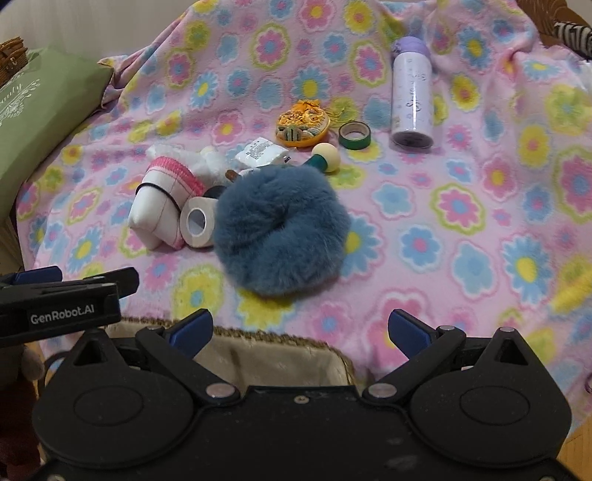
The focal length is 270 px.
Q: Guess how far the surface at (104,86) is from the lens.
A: 41.6 centimeters
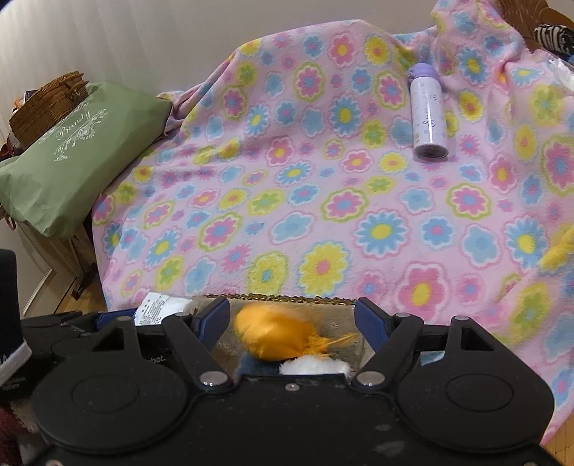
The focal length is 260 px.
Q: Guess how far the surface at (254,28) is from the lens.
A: 46.6 centimeters
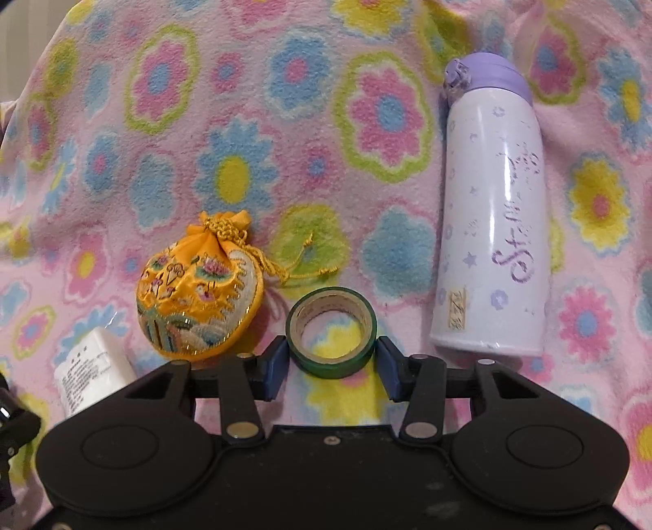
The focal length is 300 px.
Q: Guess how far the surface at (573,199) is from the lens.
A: 15.6 centimeters
